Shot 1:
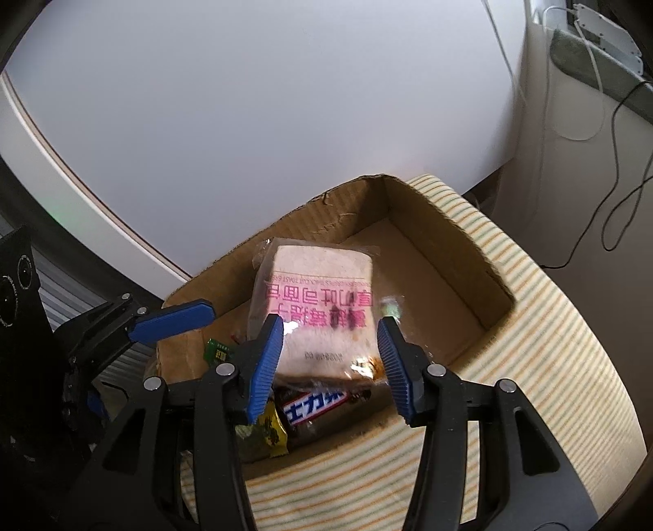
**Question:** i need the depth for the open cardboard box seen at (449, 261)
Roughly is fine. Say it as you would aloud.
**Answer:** Nineteen centimetres

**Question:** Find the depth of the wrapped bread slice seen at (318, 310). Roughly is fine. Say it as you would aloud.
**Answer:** Sixteen centimetres

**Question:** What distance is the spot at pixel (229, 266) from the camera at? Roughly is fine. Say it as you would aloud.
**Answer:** Twenty-two centimetres

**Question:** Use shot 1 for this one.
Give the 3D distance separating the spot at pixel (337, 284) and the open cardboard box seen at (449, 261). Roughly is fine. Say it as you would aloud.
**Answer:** Nine centimetres

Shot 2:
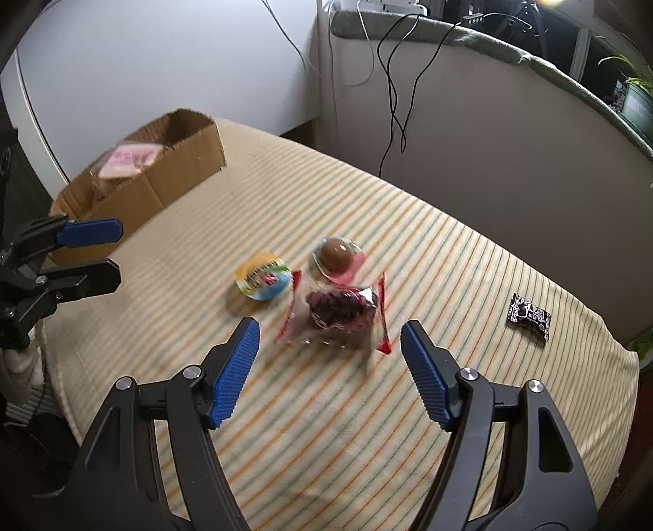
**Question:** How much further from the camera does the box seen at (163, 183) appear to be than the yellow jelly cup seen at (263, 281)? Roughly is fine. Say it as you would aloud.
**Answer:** Five centimetres

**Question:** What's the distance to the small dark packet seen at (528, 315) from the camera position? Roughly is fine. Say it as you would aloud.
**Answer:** Sixteen centimetres

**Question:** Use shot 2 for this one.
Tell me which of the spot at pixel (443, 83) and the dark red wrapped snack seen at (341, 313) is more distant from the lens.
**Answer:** The spot at pixel (443, 83)

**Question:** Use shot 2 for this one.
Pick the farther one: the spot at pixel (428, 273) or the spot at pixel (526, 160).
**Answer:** The spot at pixel (526, 160)

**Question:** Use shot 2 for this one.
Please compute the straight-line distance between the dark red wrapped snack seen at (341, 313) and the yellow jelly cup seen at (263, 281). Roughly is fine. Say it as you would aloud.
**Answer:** Six centimetres

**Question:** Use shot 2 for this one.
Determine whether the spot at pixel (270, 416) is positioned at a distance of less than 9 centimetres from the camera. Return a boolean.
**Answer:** False

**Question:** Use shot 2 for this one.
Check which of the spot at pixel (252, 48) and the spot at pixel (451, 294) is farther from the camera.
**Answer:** The spot at pixel (252, 48)

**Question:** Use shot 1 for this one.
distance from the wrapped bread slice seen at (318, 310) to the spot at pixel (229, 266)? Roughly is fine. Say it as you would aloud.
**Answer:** Ten centimetres

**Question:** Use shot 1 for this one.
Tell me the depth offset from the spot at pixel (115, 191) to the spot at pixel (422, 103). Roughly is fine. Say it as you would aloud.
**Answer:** Nine centimetres

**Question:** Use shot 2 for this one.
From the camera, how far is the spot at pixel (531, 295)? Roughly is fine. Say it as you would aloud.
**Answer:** Seventeen centimetres

